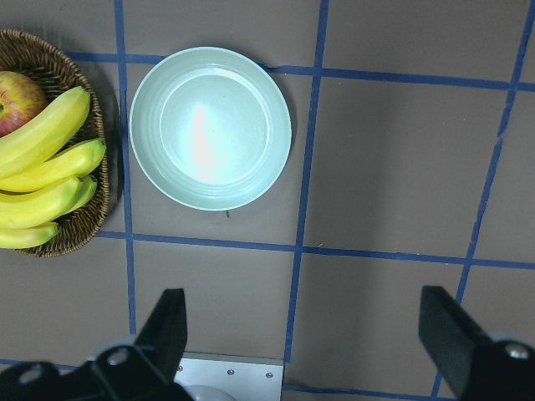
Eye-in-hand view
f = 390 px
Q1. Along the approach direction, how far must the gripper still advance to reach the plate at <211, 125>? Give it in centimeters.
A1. 34.6 centimeters.

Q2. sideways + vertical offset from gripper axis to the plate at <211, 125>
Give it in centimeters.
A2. Left: 9.8 centimeters, then up: 6.0 centimeters.

